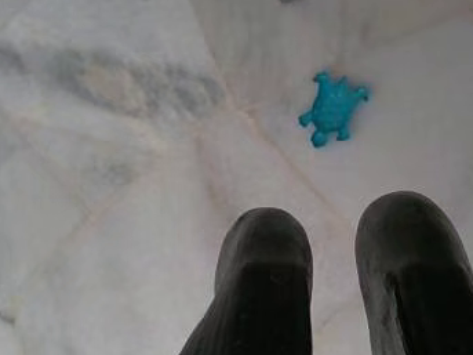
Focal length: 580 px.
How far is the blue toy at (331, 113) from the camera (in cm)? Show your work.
Actual size: about 8.9 cm
Edges: (321, 146), (344, 78)
Size in the image = sqrt((344 - 321)^2 + (146 - 78)^2) = 72 px
Distance = focal length * actual size / size in the image = 580 * 8.9 / 72 = 71.7 cm
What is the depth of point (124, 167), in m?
0.790
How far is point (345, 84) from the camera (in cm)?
71.7
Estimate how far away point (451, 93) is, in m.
0.699
